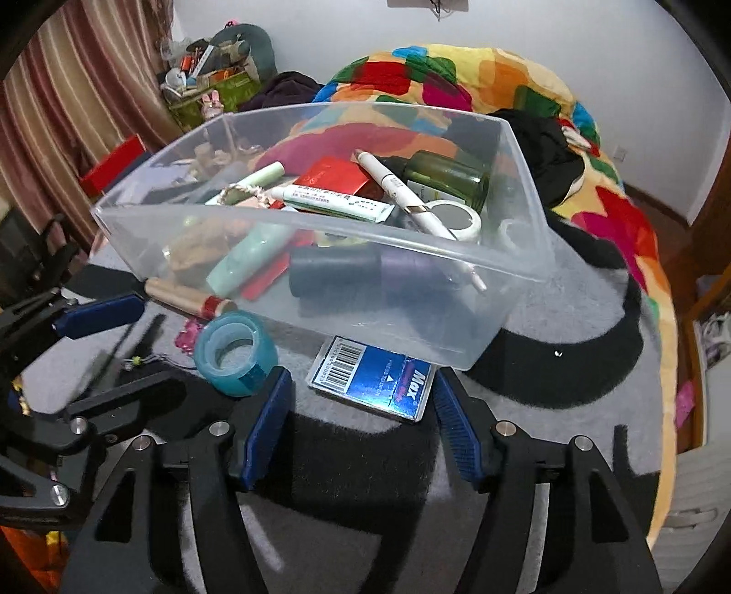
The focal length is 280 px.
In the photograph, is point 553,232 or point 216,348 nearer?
point 216,348

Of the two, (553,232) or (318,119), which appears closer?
(553,232)

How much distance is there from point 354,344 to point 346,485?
6.2cm

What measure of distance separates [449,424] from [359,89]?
2.451ft

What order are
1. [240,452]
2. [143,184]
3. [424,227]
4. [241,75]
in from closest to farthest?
[240,452] < [424,227] < [143,184] < [241,75]

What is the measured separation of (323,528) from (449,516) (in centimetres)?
5.0

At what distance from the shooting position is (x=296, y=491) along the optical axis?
9.3 cm

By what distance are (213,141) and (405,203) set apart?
201 mm

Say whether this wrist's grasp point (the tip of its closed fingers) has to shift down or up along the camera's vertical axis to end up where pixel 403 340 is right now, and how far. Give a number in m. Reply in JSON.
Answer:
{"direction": "up", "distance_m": 0.021}

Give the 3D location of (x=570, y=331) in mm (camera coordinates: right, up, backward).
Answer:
(119, -16, -126)

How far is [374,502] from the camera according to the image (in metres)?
0.090

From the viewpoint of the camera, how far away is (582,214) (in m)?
0.342

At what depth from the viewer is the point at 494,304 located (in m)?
0.080

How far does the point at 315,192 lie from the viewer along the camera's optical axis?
0.541 feet

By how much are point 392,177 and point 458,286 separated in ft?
0.339

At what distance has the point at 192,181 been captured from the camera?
0.206 metres

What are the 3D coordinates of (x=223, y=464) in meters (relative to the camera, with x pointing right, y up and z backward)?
(-0.037, -0.043, -0.060)

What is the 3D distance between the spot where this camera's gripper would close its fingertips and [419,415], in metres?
0.034

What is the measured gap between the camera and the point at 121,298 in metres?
0.116

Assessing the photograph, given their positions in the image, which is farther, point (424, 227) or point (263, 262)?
point (424, 227)

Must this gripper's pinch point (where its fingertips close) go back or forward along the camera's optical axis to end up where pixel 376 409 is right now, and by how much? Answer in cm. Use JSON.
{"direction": "back", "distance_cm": 1.8}

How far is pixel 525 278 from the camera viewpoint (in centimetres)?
6.3

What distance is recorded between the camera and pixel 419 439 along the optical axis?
10.5 centimetres

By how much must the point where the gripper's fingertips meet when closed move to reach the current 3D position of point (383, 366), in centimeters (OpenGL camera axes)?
(0.9, 1.0, 1.1)

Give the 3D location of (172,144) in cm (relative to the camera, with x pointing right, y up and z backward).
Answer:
(-15.7, 13.4, -17.1)

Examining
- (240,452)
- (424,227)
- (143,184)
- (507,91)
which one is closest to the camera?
(240,452)

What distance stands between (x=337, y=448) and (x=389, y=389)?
3.3 cm
